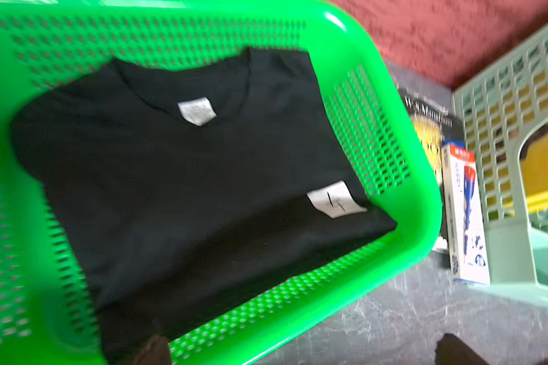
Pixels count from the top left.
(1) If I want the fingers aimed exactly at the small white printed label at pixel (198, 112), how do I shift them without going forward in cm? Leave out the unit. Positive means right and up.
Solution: [-10.6, 2.7]
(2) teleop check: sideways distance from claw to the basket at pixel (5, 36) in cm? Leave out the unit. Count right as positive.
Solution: -20.1
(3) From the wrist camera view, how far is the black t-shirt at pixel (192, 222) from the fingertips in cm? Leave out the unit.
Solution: 18.1
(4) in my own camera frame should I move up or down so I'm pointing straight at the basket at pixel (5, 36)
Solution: up
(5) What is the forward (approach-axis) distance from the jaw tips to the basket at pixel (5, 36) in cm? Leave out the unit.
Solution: 15.0
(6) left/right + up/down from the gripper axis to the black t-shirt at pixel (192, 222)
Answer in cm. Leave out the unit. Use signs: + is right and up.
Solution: [-9.6, -4.6]
